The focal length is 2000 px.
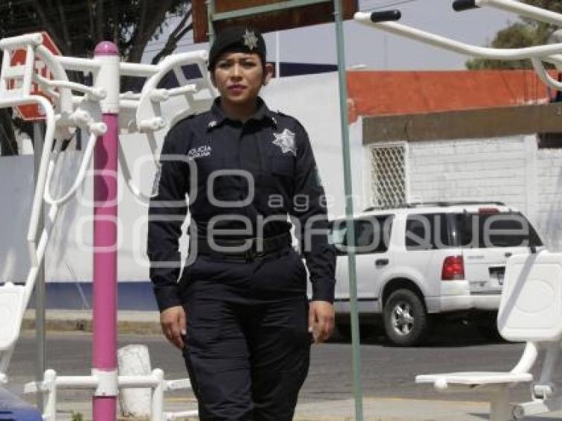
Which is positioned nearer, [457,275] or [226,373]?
[226,373]

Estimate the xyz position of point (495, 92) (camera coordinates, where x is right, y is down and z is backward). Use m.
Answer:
(4.43, -2.45, -41.42)

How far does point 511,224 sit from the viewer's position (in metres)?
24.8

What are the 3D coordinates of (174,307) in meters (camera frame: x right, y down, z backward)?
(-0.41, 0.37, -7.75)

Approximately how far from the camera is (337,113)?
30.6 m

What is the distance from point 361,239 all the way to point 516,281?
51.0 ft

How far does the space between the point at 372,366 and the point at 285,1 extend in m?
9.36

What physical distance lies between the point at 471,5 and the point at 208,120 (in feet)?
4.63

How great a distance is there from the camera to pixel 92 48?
41510 millimetres

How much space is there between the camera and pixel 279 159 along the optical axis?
7872 mm

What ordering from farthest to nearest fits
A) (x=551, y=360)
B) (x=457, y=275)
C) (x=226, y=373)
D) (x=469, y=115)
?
(x=469, y=115), (x=457, y=275), (x=551, y=360), (x=226, y=373)

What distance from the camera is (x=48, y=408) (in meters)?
10.4

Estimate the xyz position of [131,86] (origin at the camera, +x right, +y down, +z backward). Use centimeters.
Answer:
(-276, -228, -3687)

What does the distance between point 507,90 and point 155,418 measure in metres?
30.7

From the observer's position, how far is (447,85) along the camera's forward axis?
128 feet

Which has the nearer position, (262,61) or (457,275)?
(262,61)

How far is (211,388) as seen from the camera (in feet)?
24.9

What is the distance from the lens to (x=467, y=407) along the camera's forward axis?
1479 centimetres

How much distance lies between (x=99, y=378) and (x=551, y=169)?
1897 centimetres

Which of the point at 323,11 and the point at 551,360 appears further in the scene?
the point at 323,11

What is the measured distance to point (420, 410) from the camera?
47.9 ft

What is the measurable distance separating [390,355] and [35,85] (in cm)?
1254

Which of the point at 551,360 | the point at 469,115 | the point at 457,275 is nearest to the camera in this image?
the point at 551,360
